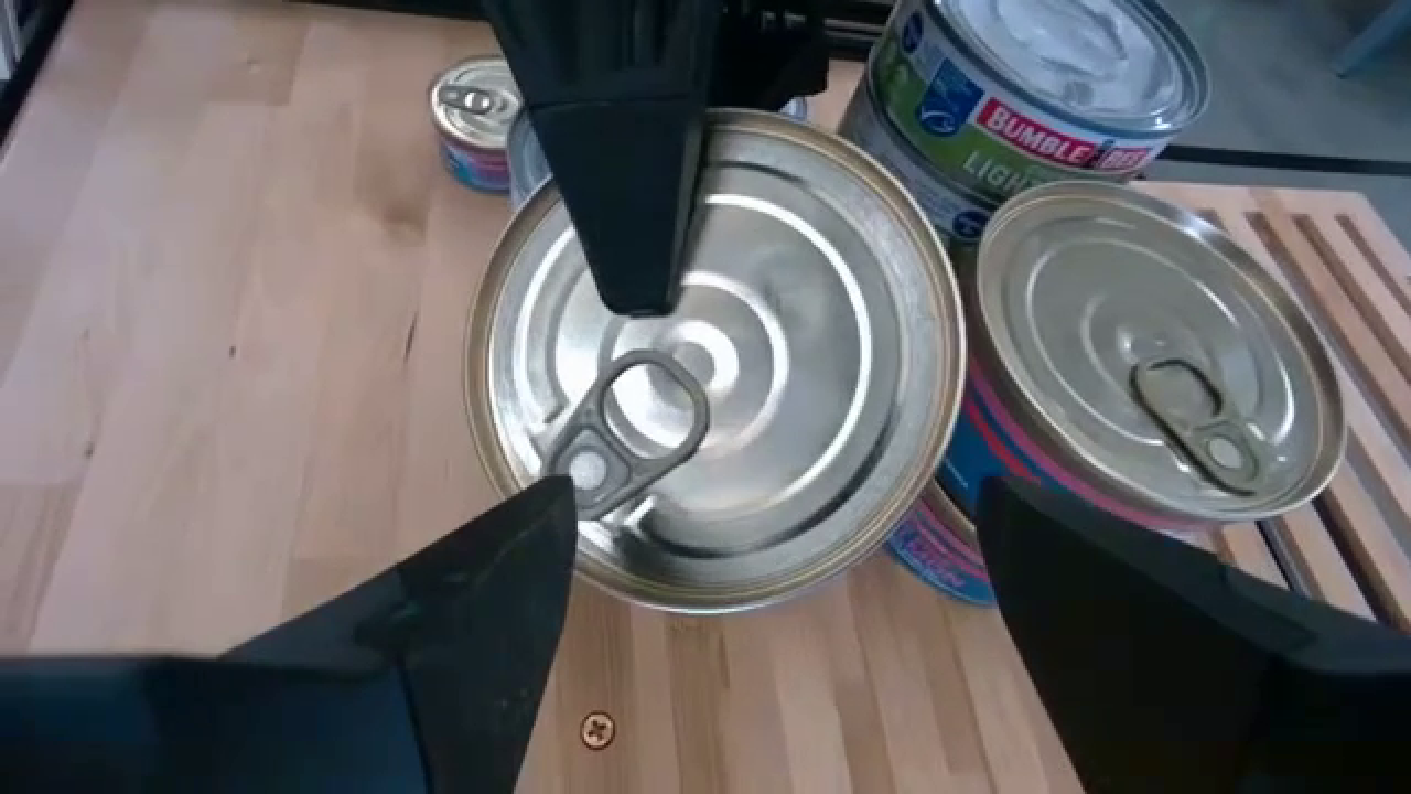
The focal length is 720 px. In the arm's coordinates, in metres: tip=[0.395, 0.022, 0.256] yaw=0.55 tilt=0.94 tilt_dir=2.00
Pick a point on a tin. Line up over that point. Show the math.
Tin: pixel (810, 331)
Going straight down, the gripper lands at: (742, 556)
Error right in the image ≈ 0.008 m
Error up in the image ≈ 0.034 m
Image right, in the arm's axes = (cos(yaw), sin(yaw)) = (cos(0.55), sin(0.55)) = (0.853, 0.523)
Image up, in the arm's axes = (-sin(yaw), cos(yaw)) = (-0.523, 0.853)
Move = error right · image right + error up · image up = 0.008 · (0.853, 0.523) + 0.034 · (-0.523, 0.853) = (-0.011, 0.033) m
Target = tip + move = (0.395, 0.022) + (-0.011, 0.033) = (0.384, 0.055) m
Length of the move = √((-0.011)² + 0.033²) = 0.035 m
Lined up to begin with (within 0.02 m)? 0.035 ≥ 0.02, so no
